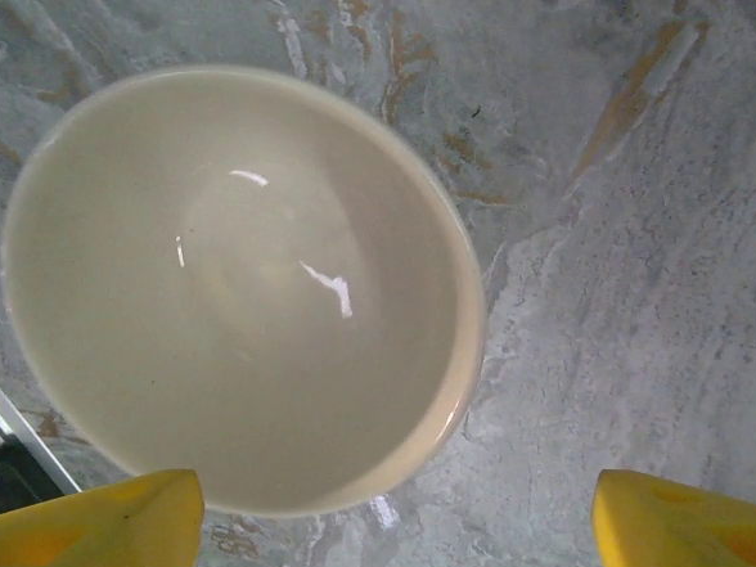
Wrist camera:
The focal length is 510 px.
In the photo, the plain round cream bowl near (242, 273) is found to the left of the gripper.
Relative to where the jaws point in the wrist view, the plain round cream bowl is 1.1 centimetres up.
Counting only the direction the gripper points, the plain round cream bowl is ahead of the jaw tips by 8.6 centimetres.
